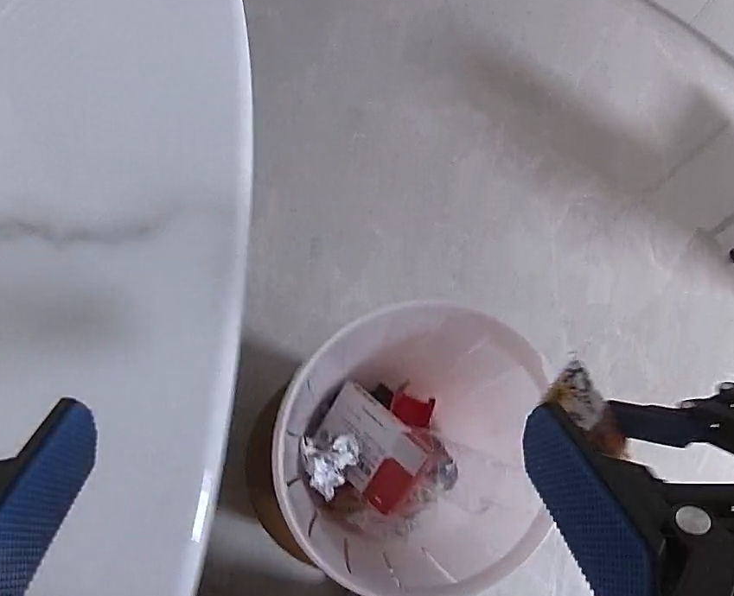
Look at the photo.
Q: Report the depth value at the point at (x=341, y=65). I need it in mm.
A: 1164 mm
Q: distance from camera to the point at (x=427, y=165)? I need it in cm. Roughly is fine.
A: 111 cm
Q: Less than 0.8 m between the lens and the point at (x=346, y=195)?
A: no
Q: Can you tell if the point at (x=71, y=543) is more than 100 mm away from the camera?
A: yes
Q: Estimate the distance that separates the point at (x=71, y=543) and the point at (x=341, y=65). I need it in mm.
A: 1190 mm
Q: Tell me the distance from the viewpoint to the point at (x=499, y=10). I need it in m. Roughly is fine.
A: 1.31 m
